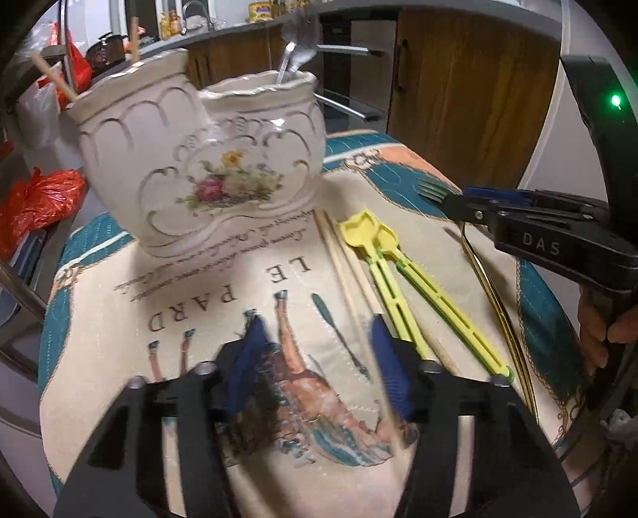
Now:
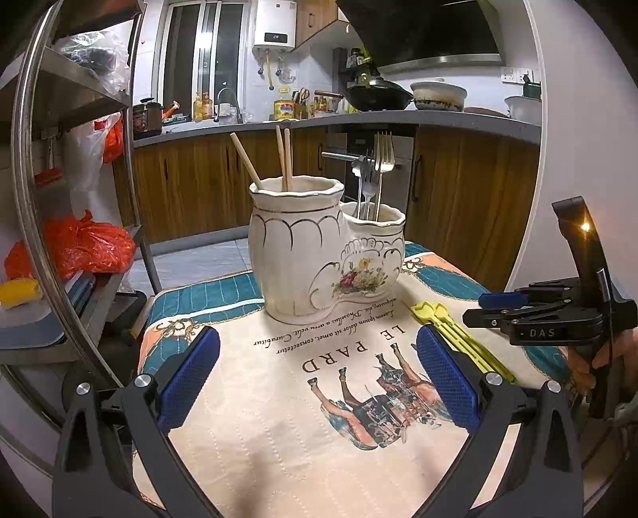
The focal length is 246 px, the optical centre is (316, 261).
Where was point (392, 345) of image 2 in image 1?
[277, 294]
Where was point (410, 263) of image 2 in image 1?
[361, 157]
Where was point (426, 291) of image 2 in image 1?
[375, 198]
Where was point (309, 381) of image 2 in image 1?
[150, 346]
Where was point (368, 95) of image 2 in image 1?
out of view
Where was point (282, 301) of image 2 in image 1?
[131, 232]
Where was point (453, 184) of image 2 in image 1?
[446, 72]
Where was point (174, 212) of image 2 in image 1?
hidden
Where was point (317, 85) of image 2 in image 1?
out of view
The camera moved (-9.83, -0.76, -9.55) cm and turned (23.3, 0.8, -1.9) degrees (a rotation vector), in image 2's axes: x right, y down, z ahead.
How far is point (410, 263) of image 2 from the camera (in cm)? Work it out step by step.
In image 1: (361, 157)
Lens distortion: too large to triangulate
Estimated depth: about 35.9 cm
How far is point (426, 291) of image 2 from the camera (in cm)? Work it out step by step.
In image 1: (375, 198)
Lens distortion: too large to triangulate
Estimated depth: about 29.8 cm
